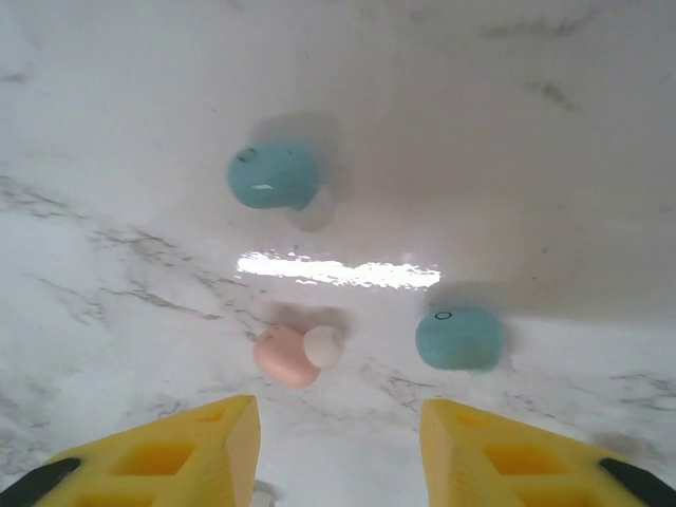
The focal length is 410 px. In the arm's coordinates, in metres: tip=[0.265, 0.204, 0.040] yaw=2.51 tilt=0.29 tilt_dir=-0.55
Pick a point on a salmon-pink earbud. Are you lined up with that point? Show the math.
Salmon-pink earbud: pixel (287, 355)
Spot straight below the gripper: (374, 327)
Offset right in the picture ≈ -0.024 m
Offset up in the picture ≈ -0.008 m
Picture right, in the arm's axes = (cos(yaw), sin(yaw)) = (cos(2.51), sin(2.51)) = (-0.807, 0.590)
Picture up, in the arm's axes = (-sin(yaw), cos(yaw)) = (-0.590, -0.807)
Move = offset right × picture right + offset up × picture up = -0.024 × (-0.807, 0.590) + (-0.008) × (-0.590, -0.807) = (0.024, -0.008) m
Goal = tip + move = (0.265, 0.204) + (0.024, -0.008) = (0.289, 0.196) m
Length of the move = √(0.024² + (-0.008)²) = 0.025 m
Lined up (within 0.02 m)? 0.025 ≥ 0.02, so no
